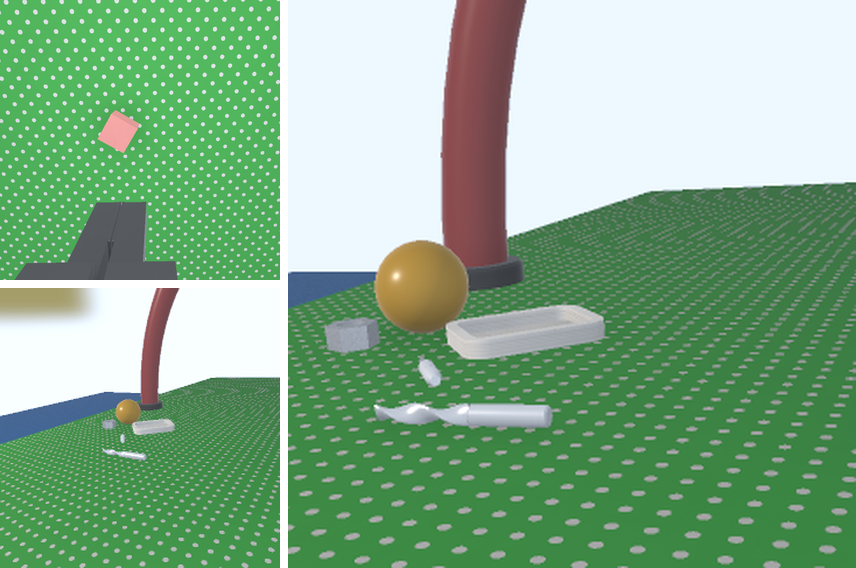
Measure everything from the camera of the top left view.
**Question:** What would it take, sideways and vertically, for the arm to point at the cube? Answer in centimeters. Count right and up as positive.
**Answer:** [-2.5, +1.4]

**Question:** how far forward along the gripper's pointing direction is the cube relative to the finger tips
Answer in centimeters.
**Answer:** 15.8

